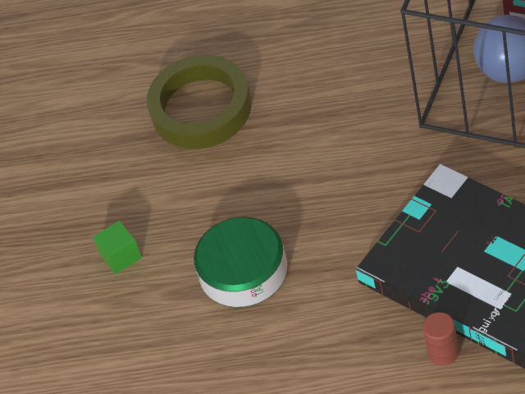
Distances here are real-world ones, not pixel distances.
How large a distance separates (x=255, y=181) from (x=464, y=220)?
221mm

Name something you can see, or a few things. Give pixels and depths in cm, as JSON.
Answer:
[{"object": "cylinder", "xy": [440, 339], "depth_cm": 179.0}, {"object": "can", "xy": [240, 262], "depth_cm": 188.8}]

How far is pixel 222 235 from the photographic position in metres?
1.91

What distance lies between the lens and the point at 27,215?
2008mm

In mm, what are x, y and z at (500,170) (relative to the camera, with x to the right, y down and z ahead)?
(229, -26, 1946)

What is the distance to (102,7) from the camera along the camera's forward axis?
2162mm

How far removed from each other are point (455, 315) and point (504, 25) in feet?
1.03

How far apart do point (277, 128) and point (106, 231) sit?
20.9cm

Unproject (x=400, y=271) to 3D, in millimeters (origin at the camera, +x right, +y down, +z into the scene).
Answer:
(127, 68, 1866)

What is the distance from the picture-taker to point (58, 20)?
2161 mm

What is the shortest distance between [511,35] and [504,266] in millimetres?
246

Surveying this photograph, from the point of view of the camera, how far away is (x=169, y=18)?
213.6 centimetres

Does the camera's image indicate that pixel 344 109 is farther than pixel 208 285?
Yes

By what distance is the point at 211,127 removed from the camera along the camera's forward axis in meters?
2.01

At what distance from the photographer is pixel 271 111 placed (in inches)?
80.20

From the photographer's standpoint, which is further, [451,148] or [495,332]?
[451,148]

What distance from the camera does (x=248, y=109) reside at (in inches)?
80.03
